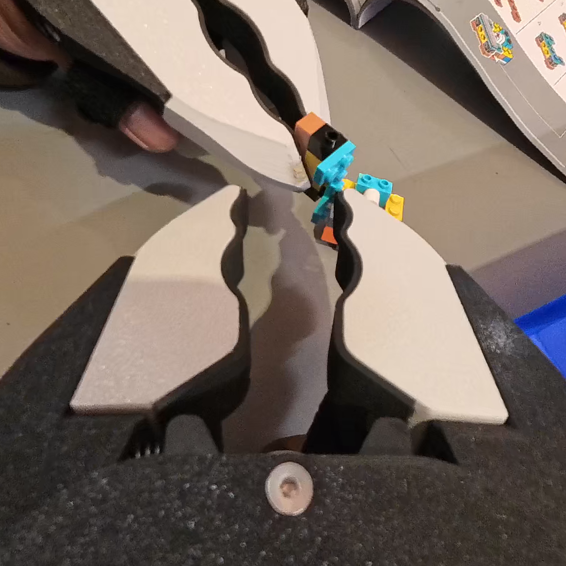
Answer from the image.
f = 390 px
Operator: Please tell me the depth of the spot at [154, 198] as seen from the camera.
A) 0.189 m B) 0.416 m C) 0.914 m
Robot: A
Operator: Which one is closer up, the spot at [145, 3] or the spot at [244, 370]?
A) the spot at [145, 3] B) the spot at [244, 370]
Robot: B
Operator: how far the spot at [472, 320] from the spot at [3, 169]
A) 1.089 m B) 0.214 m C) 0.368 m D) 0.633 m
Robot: B
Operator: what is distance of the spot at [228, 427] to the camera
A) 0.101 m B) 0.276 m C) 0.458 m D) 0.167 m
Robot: D
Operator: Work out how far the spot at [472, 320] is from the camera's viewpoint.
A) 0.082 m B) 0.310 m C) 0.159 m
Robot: A
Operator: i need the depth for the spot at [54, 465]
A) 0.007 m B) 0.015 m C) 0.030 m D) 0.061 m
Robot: D
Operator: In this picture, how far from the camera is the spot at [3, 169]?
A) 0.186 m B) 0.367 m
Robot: A
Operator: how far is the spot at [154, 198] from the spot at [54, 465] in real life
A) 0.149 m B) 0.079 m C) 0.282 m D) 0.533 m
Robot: A
